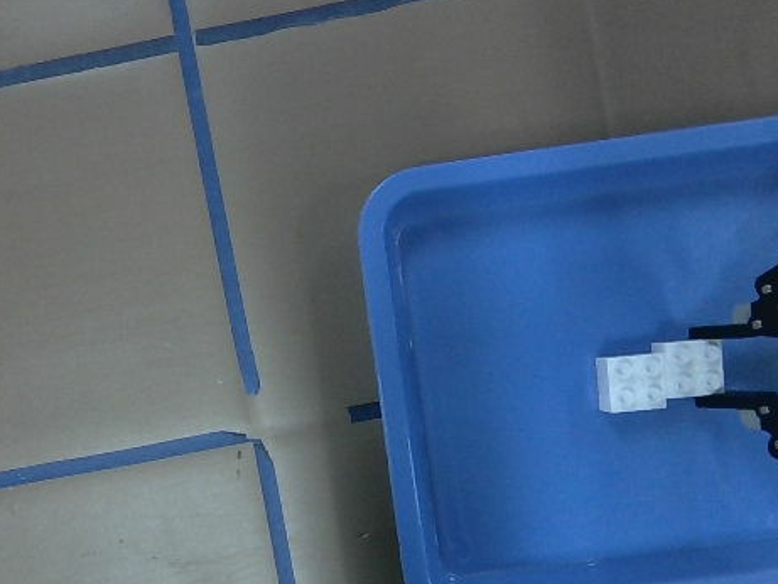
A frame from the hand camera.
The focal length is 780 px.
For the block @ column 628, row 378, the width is 1.4 inches.
